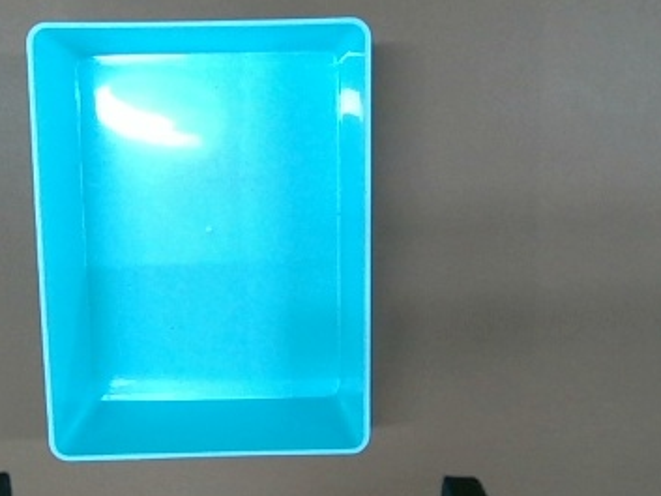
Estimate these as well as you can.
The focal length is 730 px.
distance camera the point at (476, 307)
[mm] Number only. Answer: 655
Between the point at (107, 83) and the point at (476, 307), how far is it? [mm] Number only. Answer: 373
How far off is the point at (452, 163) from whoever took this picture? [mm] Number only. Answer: 635
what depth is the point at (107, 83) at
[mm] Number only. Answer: 592
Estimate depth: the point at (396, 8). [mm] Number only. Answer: 611
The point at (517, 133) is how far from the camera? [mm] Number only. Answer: 638
